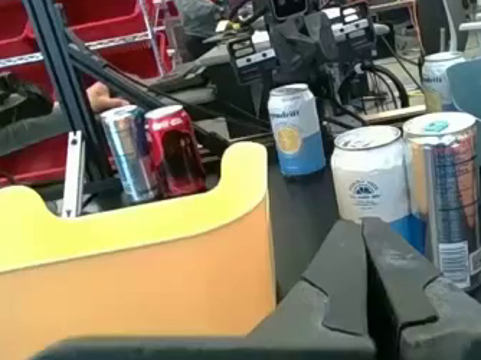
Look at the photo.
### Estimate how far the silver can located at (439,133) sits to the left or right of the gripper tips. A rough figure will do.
8 cm right

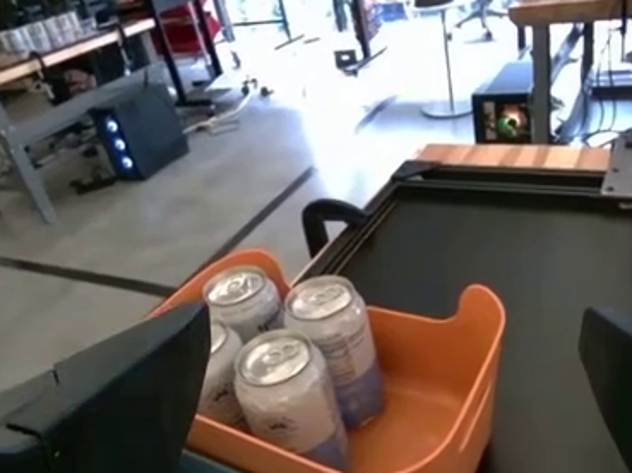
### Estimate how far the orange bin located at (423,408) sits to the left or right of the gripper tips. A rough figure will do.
6 cm right

